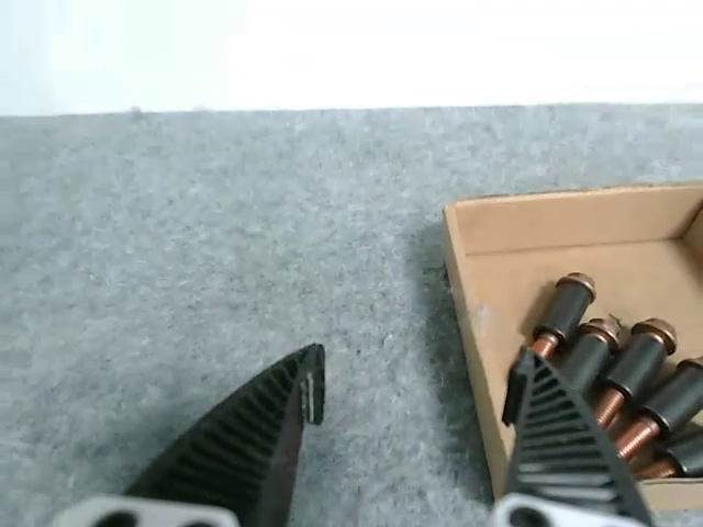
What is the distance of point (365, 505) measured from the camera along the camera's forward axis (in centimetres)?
20.1

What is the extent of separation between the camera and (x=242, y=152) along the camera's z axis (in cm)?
39.6

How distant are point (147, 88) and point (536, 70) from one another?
0.333 m

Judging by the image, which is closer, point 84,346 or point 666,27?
point 84,346

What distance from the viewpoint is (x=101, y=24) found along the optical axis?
402 millimetres

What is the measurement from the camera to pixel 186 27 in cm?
39.9

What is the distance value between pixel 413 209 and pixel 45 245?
24.6cm

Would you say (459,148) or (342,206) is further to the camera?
(459,148)

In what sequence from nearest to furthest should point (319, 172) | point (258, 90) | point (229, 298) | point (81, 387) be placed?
point (81, 387) → point (229, 298) → point (319, 172) → point (258, 90)

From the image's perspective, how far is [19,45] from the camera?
419 millimetres

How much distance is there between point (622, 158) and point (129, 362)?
1.143 ft

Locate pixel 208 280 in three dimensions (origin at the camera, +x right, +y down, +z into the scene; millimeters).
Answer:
(-93, 10, 297)

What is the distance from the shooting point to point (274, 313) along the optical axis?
27.5cm

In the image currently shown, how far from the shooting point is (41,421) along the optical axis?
0.779 ft

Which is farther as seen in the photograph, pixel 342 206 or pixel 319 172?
pixel 319 172

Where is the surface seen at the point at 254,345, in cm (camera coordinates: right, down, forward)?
(-5.8, 4.3, 26.1)

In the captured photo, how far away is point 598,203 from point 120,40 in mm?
387

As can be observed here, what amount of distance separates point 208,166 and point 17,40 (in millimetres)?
209

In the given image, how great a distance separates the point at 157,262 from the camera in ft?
1.017

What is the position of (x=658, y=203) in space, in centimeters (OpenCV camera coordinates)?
(16.3, -3.3, 27.5)

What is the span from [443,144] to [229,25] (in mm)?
195

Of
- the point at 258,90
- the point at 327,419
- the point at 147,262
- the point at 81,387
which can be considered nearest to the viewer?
the point at 327,419

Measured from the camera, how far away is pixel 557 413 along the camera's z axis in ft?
0.315
